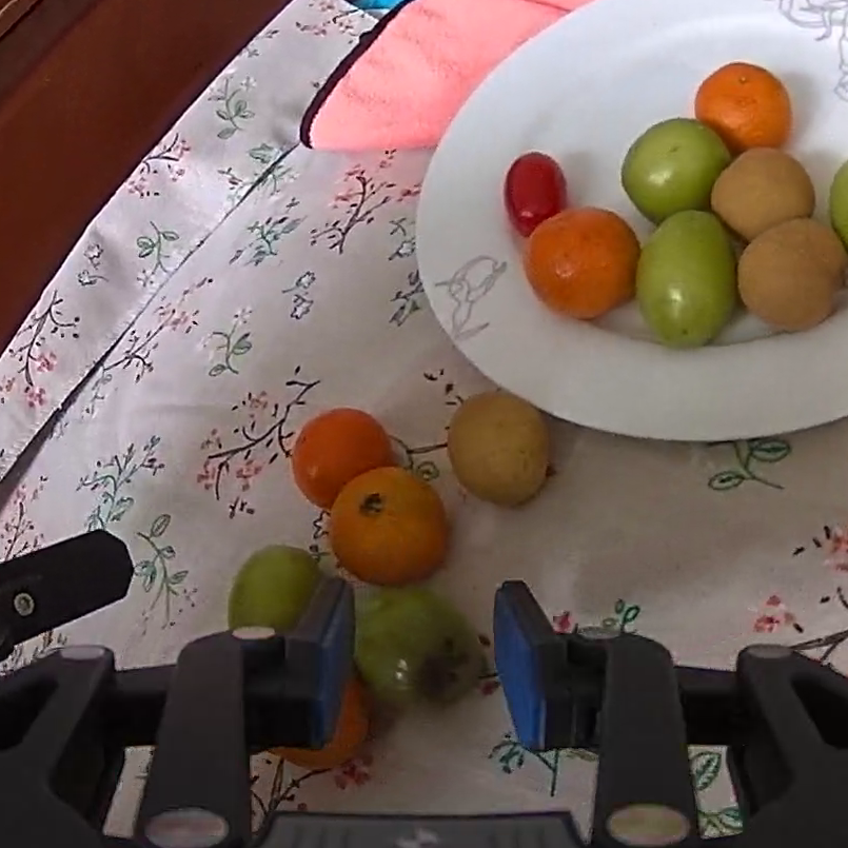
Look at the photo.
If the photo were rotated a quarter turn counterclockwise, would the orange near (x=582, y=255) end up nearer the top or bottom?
top

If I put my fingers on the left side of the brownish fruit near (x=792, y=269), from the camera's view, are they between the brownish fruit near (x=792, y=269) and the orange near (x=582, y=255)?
yes

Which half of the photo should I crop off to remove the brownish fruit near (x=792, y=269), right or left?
right

